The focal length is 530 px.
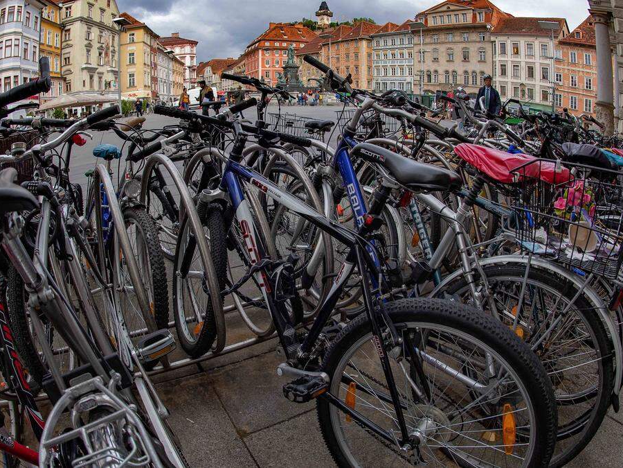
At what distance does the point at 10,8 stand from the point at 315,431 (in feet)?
11.7

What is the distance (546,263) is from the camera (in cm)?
209

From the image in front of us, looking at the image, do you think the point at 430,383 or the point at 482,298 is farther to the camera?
the point at 482,298

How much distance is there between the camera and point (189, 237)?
2617mm

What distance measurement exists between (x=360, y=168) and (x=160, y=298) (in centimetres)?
210

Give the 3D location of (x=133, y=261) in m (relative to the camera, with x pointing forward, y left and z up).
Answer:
(2.25, 0.76, -0.12)

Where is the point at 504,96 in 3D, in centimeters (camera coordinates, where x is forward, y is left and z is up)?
(6931, -2476, 1764)

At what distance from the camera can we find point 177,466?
133cm

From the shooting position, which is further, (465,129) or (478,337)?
(465,129)

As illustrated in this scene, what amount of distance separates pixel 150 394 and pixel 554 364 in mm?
1771

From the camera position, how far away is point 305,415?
238cm

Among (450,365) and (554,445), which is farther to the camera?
(450,365)

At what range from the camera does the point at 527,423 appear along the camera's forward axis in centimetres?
178

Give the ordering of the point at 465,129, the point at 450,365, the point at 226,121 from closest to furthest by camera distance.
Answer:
the point at 450,365 < the point at 226,121 < the point at 465,129

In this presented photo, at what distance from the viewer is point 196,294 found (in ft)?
9.70

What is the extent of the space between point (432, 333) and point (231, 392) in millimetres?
1199

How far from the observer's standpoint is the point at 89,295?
191cm

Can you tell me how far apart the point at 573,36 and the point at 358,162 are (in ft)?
241

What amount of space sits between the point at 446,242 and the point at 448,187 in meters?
0.53

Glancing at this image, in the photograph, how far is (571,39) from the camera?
6381 cm

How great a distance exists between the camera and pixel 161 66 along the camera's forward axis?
28413 mm

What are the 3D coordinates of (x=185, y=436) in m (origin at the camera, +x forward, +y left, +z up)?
(2.19, 0.53, -0.84)

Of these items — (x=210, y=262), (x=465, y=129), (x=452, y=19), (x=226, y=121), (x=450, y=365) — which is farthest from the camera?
(x=452, y=19)
